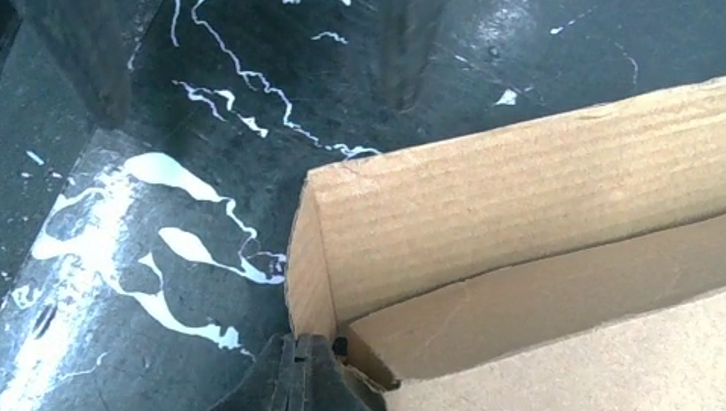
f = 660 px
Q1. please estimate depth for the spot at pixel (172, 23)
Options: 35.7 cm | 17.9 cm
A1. 17.9 cm

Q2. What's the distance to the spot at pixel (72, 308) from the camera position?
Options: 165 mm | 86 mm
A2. 165 mm

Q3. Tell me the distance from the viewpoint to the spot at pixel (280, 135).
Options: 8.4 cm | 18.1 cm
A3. 18.1 cm

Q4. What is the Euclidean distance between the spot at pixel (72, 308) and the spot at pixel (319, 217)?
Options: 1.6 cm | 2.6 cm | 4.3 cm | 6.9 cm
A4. 6.9 cm

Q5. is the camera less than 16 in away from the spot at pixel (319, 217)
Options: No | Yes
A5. Yes

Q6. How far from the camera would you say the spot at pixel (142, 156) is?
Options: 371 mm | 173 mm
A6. 173 mm

